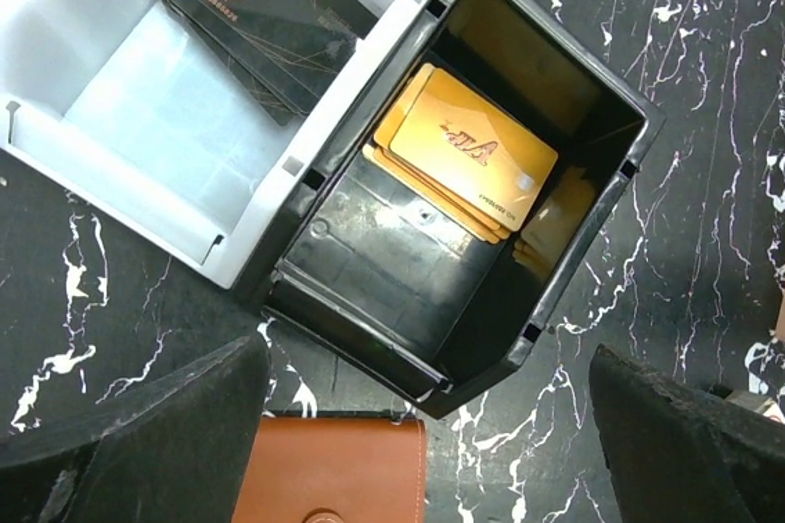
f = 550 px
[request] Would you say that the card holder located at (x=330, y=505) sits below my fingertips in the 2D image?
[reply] yes
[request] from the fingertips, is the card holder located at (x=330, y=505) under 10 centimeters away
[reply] no
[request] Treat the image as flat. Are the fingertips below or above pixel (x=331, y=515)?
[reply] above
